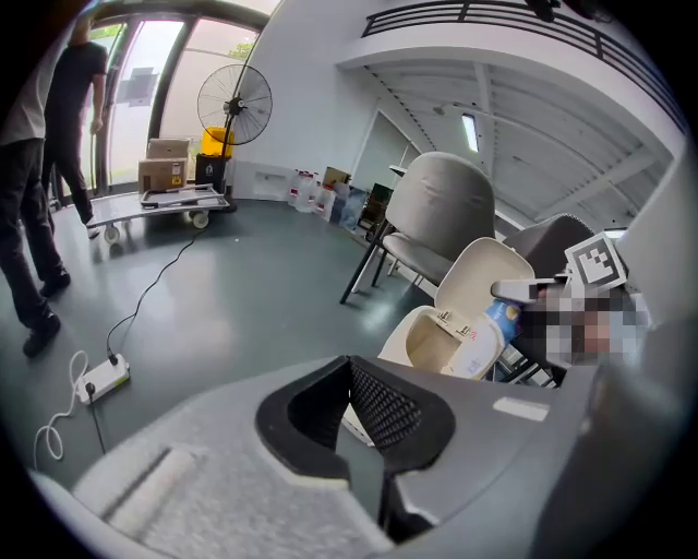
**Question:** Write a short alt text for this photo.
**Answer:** Fisheye view past a gripper's black jaws into a room with a grey-green floor, chairs and people standing on the left.

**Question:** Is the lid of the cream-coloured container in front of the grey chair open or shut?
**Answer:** The lid is open.

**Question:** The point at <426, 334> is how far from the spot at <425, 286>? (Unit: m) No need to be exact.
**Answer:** About 1.4 metres.

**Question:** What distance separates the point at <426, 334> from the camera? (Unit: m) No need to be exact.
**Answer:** About 0.4 metres.

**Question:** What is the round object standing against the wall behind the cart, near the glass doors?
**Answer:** A black pedestal fan

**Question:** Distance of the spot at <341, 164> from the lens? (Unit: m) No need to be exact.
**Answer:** About 2.8 metres.

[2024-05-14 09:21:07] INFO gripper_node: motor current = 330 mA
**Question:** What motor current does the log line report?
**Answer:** 330 mA

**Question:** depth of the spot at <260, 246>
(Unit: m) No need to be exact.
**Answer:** About 1.1 metres.

